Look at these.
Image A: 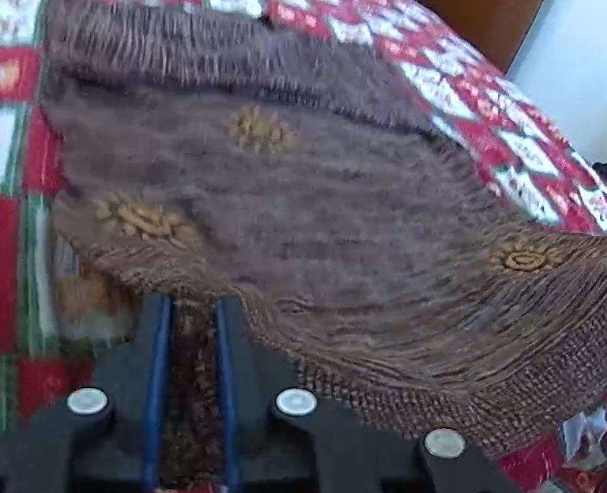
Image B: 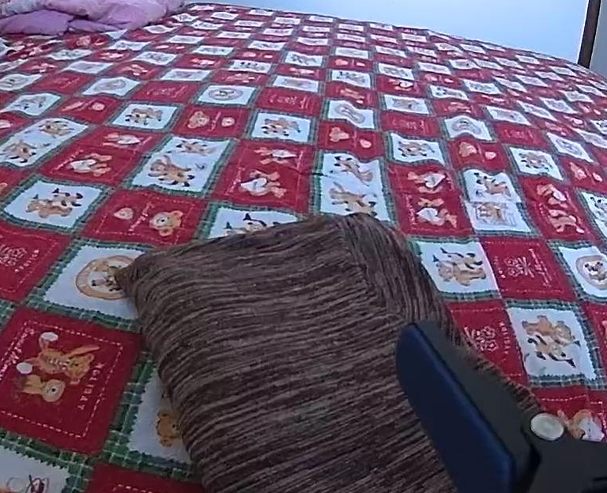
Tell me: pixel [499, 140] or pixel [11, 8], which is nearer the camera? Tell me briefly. Pixel [499, 140], it seems.
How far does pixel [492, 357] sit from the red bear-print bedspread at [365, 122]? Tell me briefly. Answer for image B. Just about 44.3 cm.
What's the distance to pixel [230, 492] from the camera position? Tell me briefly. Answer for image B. It's 19.7 cm away.
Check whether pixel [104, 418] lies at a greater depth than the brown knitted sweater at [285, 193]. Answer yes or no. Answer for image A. No
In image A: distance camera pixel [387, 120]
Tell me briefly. The depth is 45.4 cm.
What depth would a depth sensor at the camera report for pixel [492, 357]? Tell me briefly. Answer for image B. Roughly 33.6 cm.
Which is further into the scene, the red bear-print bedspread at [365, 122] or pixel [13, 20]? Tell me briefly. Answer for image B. Pixel [13, 20] is the farther one.
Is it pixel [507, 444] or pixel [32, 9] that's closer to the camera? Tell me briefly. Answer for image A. Pretty sure it's pixel [507, 444].
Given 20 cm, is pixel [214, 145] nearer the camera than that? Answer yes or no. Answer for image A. No
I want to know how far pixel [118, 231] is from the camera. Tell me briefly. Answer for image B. Around 38.0 cm.
